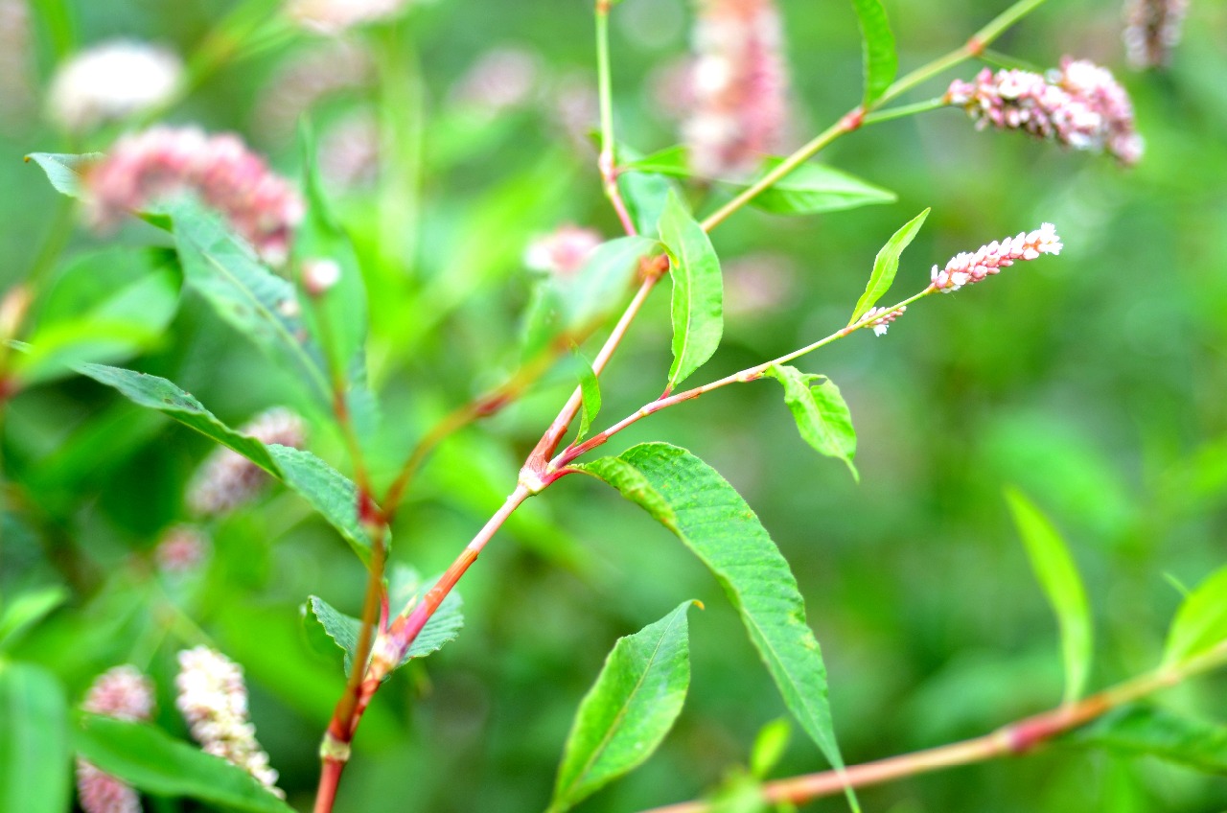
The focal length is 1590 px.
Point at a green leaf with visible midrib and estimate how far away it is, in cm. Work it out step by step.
Position in the image: (732, 569)
Edges: (644, 444), (841, 765)
Apparent span = √((841 − 644)² + (765 − 444)²) = 377 px
Real span ≈ 5.3 cm
Depth = focal length × real span ÷ apparent span = 1590 × 5.3 ÷ 377 = 22.4 cm
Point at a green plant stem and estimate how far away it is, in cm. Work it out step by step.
Position in the image: (712, 384)
Edges: (546, 469), (933, 289)
Apparent span = √((933 − 546)² + (469 − 289)²) = 427 px
Real span ≈ 6.3 cm
Depth = focal length × real span ÷ apparent span = 1590 × 6.3 ÷ 427 = 23.5 cm
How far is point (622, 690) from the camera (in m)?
0.241
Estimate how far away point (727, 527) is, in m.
0.225
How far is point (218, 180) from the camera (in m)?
0.300
